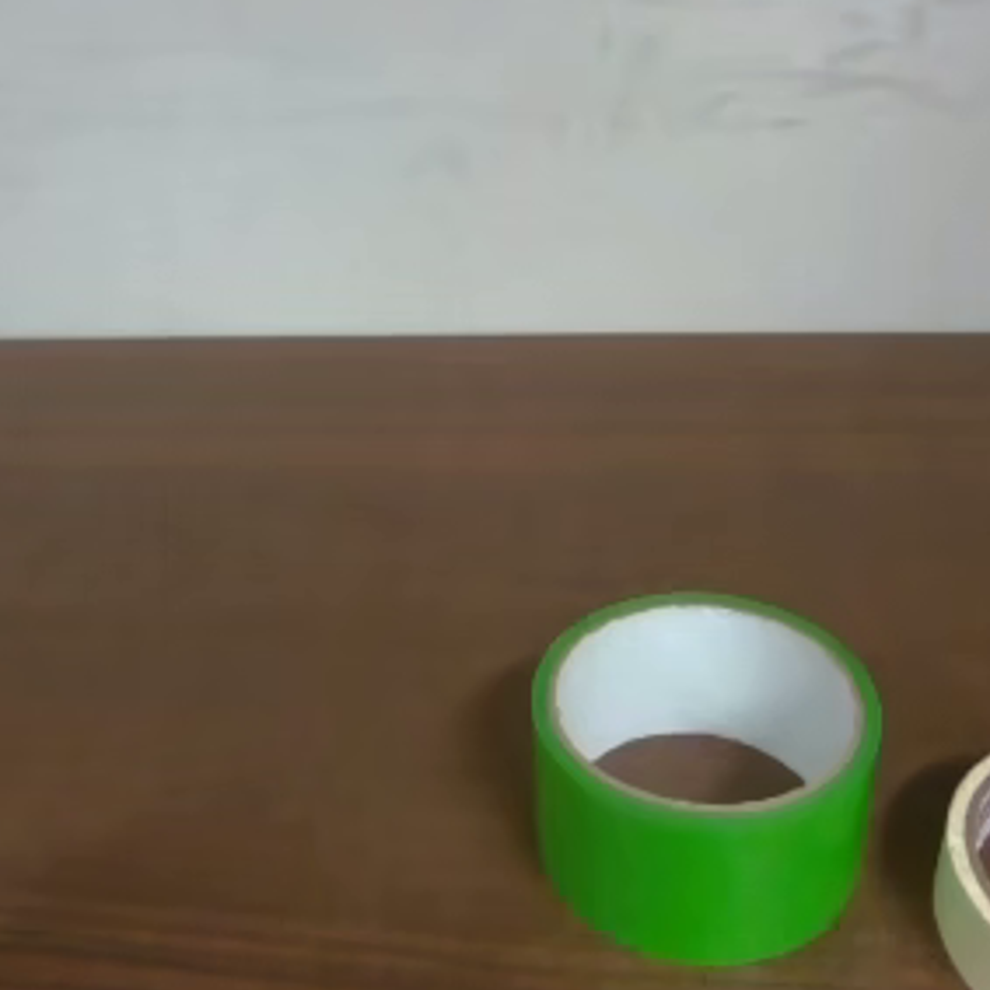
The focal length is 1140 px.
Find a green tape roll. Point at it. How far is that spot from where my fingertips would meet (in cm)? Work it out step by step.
Where the fingertips would meet: pixel (491, 854), depth ≈ 9.5 cm
Green tape roll: pixel (708, 883), depth ≈ 26.9 cm
Ahead = object depth − fingertip depth = 26.9 − 9.5 = 17.4 cm
Right of the fingertips ≈ 5.1 cm
Down from the fingertips ≈ 7.1 cm
Total distance = √(ahead² + right² + down²) = √(17.4² + 5.1² + 7.1²) = 19.5 cm
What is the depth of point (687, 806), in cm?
26.4
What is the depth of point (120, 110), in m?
0.59
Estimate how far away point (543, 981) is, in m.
0.28
